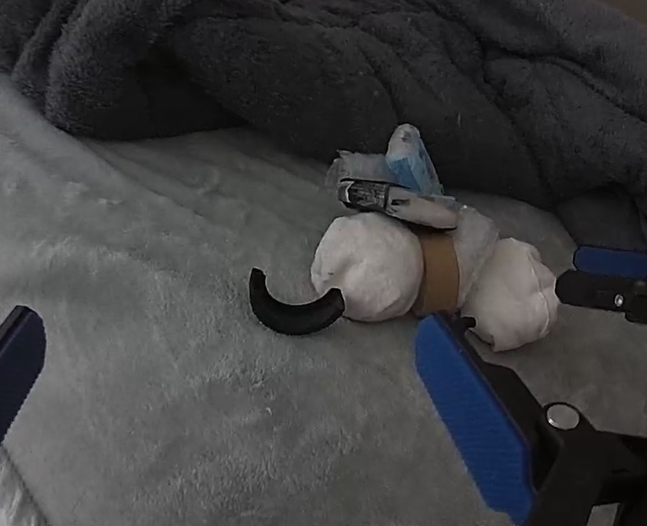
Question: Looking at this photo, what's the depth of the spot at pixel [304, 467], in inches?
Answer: 7.6 in

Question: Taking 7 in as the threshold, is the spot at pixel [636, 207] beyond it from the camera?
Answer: yep

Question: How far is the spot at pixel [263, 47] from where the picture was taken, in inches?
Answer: 12.1 in

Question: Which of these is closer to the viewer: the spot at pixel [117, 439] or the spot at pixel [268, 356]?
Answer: the spot at pixel [117, 439]

